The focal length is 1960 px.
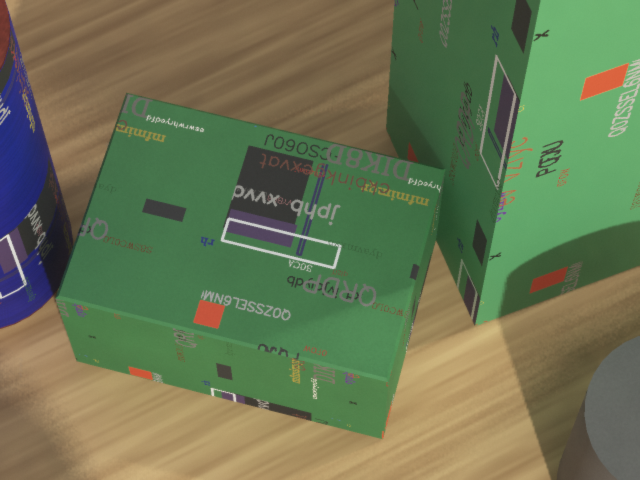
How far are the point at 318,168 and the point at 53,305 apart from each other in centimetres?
9.4

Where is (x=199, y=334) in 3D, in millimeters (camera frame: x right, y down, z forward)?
(-31, 25, 512)

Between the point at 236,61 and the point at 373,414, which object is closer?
the point at 373,414

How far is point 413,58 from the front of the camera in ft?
1.714

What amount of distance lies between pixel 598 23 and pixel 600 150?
0.070m

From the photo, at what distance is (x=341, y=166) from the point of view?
53.1 centimetres

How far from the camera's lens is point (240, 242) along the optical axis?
0.522 m

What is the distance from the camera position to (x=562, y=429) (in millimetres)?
554

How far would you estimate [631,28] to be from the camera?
0.424 m

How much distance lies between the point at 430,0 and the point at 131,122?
0.324 ft

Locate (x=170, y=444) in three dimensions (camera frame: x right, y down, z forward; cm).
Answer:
(-4.2, 5.8, 55.2)

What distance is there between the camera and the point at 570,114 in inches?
17.85

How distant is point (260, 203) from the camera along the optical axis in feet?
1.726

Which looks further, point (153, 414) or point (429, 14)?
point (153, 414)

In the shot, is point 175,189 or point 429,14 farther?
point 175,189

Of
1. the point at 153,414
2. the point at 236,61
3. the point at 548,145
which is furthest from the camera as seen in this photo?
the point at 236,61

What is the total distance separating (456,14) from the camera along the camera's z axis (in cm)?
46.3

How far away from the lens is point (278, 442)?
1.811ft

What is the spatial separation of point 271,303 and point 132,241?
41 millimetres

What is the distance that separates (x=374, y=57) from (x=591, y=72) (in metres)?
0.171

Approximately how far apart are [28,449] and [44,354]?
0.029 m

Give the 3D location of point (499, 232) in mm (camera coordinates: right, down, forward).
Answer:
(46, -2, 504)

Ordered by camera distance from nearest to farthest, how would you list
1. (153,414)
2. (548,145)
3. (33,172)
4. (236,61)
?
1. (548,145)
2. (33,172)
3. (153,414)
4. (236,61)
